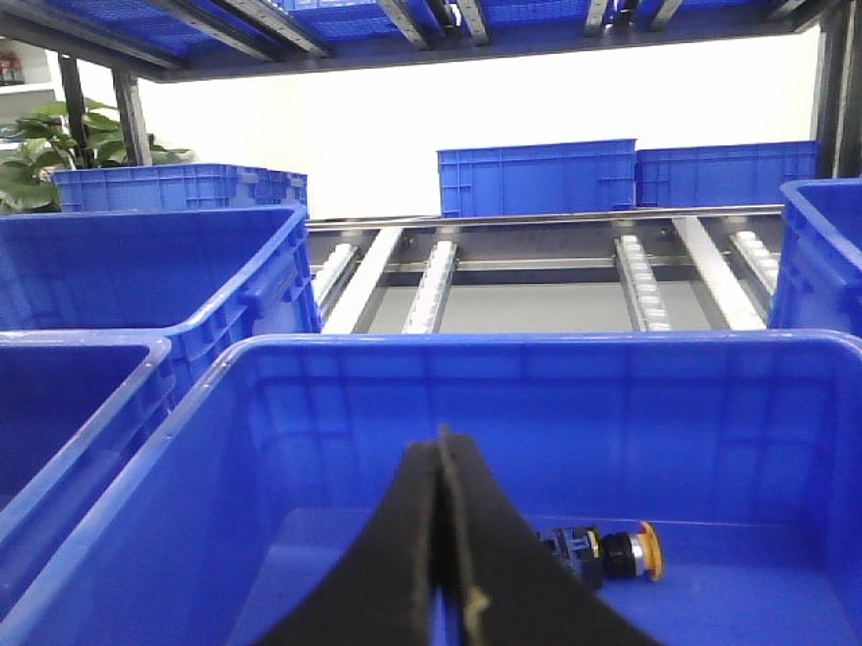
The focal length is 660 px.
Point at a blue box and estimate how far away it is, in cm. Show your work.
Position in the image: (558, 178)
Opposite edges: (441, 185), (633, 174)
Size in pixels = sqrt((633 - 441)^2 + (185 - 174)^2) = 192 px
Actual size: about 42.0 cm
Distance from the camera = focal length * actual size / size in pixels = 660 * 42.0 / 192 = 144.4 cm
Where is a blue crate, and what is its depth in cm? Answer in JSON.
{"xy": [719, 436], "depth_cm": 46.8}
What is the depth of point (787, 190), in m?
0.692
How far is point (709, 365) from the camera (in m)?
0.445
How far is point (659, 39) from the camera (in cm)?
195.4
